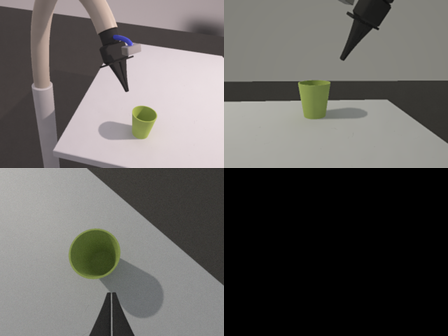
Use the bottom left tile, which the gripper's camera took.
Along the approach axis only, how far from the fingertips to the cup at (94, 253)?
roughly 17.2 cm
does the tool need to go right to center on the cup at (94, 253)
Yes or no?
no
